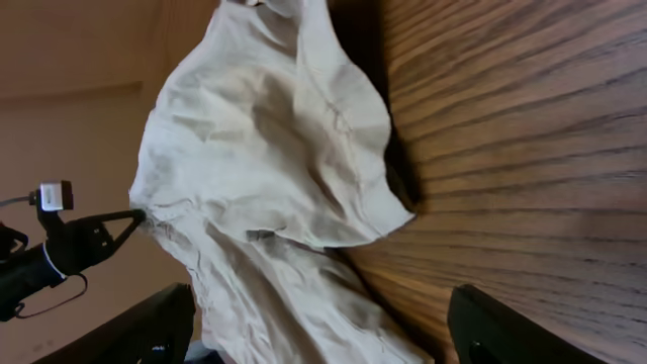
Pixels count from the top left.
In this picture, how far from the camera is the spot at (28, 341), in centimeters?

Close to 77.3cm.

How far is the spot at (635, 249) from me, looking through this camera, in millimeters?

The spot at (635, 249) sits about 105mm away.

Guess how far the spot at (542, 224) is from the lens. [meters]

Roughly 0.127m from the viewpoint.

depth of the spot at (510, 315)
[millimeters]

The depth is 71mm.

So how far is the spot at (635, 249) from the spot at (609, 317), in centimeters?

I get 2.9cm.

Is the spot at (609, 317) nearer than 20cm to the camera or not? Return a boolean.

True

